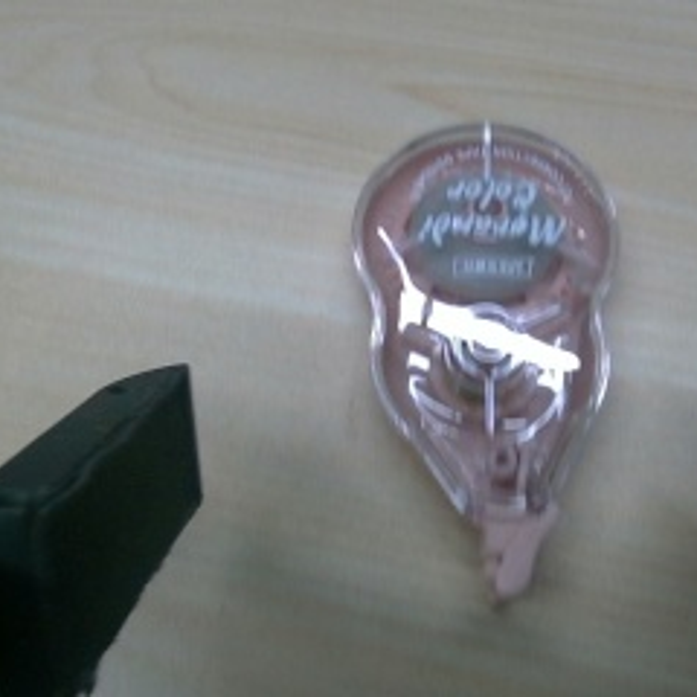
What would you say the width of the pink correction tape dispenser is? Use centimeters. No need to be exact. 4
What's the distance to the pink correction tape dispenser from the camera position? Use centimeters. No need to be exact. 12
